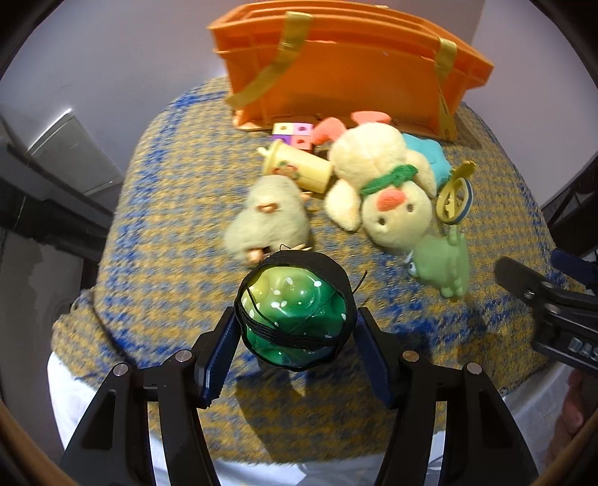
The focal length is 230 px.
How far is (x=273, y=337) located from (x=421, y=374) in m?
0.060

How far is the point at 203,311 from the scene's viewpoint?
156mm

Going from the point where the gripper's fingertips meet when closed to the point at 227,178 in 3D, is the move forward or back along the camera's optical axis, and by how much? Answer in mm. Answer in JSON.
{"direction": "forward", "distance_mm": 67}

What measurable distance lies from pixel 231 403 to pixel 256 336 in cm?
8.6

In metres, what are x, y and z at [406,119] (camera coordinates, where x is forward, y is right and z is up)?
(0.194, 0.115, 0.139)

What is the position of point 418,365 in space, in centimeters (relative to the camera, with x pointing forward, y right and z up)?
(6.6, 4.3, -4.1)

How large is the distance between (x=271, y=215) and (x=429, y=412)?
0.415ft

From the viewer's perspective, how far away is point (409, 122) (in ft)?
0.645

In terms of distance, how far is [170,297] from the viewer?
0.530 feet

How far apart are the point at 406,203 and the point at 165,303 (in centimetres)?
19.1

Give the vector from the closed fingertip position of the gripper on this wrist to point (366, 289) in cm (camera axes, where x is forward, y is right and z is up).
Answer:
(2.7, 4.9, 0.7)

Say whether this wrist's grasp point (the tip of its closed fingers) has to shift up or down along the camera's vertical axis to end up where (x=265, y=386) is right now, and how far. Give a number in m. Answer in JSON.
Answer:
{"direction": "down", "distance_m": 0.057}

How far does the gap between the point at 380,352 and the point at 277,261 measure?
0.058 metres

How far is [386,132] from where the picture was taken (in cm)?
13.1

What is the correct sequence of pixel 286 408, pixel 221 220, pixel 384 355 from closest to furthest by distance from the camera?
1. pixel 384 355
2. pixel 286 408
3. pixel 221 220

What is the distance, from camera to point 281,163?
0.160 metres

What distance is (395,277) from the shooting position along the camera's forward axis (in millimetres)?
159

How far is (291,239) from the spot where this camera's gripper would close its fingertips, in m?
0.044

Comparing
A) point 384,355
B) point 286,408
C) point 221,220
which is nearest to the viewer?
point 384,355

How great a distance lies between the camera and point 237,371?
0.141 m

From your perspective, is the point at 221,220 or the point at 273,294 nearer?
the point at 273,294

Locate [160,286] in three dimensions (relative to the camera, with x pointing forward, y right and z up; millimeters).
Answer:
(165, -114, -29)

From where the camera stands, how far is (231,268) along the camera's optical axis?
0.166m

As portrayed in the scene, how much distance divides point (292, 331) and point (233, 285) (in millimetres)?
84

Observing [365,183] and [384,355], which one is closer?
[384,355]

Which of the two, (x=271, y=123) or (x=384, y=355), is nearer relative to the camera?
(x=384, y=355)

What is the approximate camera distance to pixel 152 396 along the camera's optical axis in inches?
2.25
